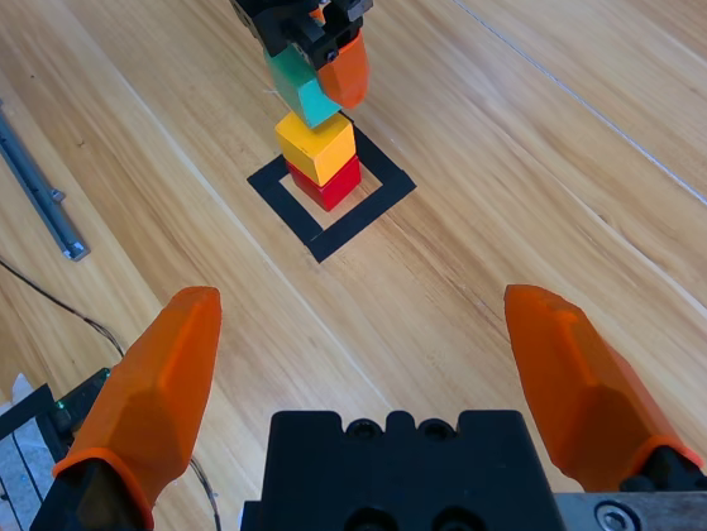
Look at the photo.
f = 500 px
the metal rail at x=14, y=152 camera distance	44cm
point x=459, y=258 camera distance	39cm
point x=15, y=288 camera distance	41cm
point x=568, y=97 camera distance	42cm
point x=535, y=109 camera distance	42cm
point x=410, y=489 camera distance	7cm
